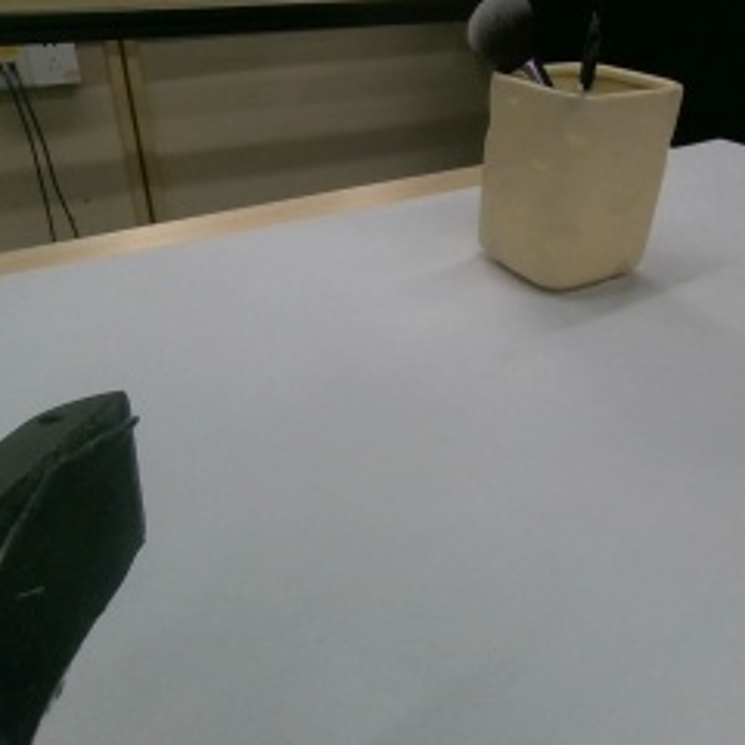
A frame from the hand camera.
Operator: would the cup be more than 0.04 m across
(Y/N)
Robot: Y
